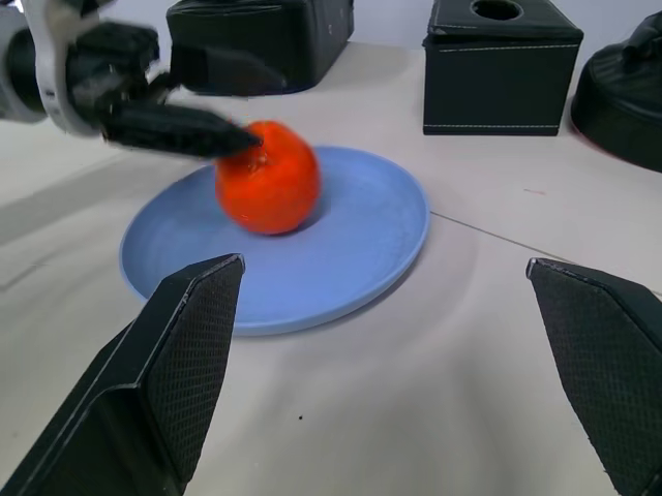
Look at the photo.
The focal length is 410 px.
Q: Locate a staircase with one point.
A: This photo doesn't show any staircase.
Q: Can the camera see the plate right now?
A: Yes
